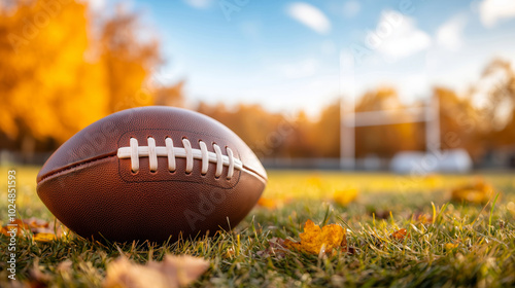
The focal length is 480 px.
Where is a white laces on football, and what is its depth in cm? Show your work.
Pixel: (180, 154)
Endpoints: (118, 150), (242, 164)
Size in pixels = √((242 − 118)² + (164 − 150)²) = 125 px
True size ≈ 14.4 cm
Distance from the camera = focal length × true size ÷ size in pixels = 480 × 14.4 ÷ 125 = 55.3 cm
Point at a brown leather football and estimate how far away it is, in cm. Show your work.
Pixel: (152, 177)
Endpoints: (37, 183), (266, 173)
Size in pixels = √((266 − 37)² + (183 − 173)²) = 229 px
True size ≈ 27.0 cm
Distance from the camera = focal length × true size ÷ size in pixels = 480 × 27.0 ÷ 229 = 56.6 cm
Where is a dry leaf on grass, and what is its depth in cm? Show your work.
Pixel: (319, 239)
Endpoints: (284, 243), (345, 237)
Size in pixels = √((345 − 284)² + (243 − 237)²) = 61 px
True size ≈ 6.6 cm
Distance from the camera = focal length × true size ÷ size in pixels = 480 × 6.6 ÷ 61 = 51.9 cm
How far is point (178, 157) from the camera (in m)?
0.562
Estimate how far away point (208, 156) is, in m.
0.575
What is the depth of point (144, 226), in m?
0.562
